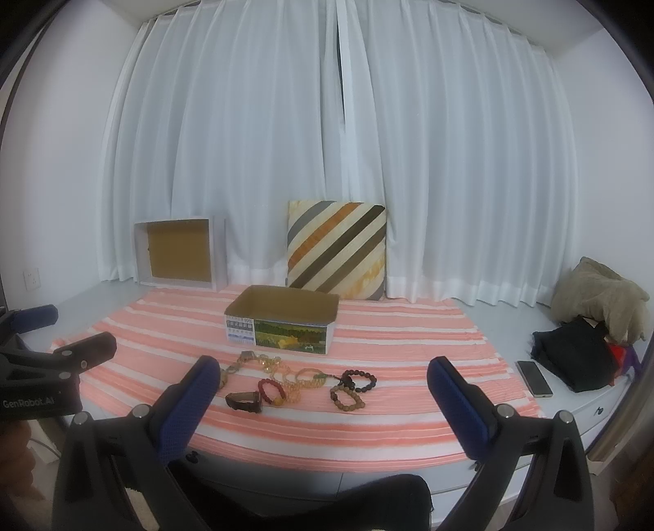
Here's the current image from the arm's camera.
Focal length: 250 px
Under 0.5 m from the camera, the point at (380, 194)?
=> No
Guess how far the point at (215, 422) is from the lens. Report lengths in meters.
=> About 0.363 m
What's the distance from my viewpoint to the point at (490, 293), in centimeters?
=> About 96.0 cm
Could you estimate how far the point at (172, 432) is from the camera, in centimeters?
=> About 6.0 cm
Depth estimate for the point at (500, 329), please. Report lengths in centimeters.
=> About 74.3 cm
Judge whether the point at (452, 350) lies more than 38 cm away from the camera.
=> Yes
